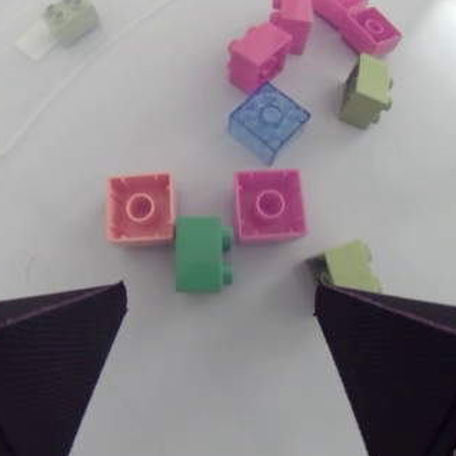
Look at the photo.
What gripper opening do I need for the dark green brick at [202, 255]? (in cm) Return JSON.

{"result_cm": 2.0}

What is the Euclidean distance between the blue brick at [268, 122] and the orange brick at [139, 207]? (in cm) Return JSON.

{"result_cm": 7.7}

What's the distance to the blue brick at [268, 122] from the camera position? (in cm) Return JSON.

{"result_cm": 16.0}

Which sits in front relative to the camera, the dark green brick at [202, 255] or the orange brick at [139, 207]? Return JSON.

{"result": "dark green brick"}

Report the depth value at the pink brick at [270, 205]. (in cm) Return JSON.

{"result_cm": 15.1}

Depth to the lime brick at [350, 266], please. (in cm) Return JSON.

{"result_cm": 13.0}

